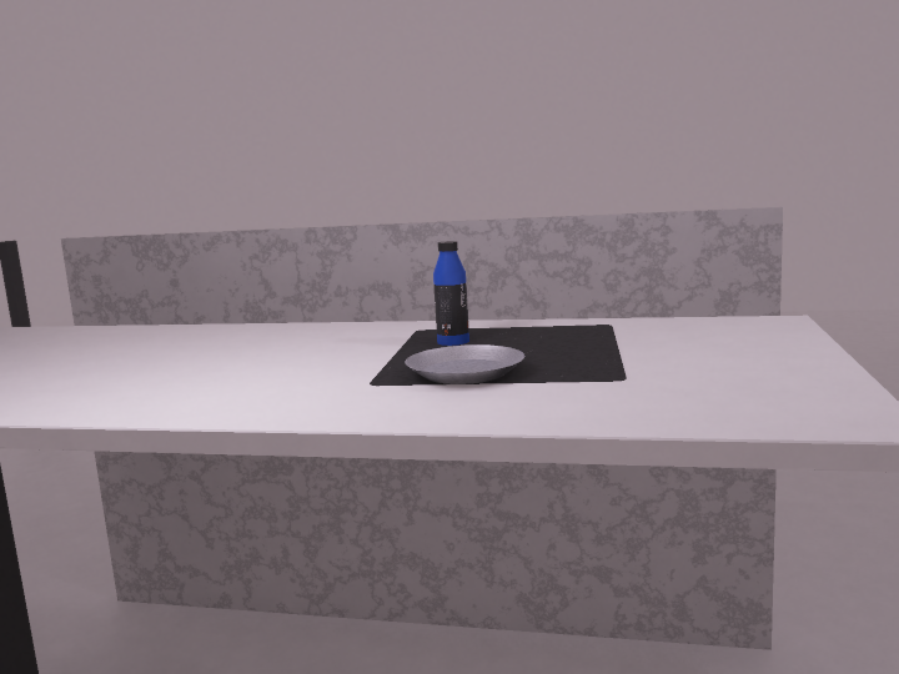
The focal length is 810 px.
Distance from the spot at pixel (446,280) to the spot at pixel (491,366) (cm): 20
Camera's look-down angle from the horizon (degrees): 12
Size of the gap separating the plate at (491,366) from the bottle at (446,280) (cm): 10
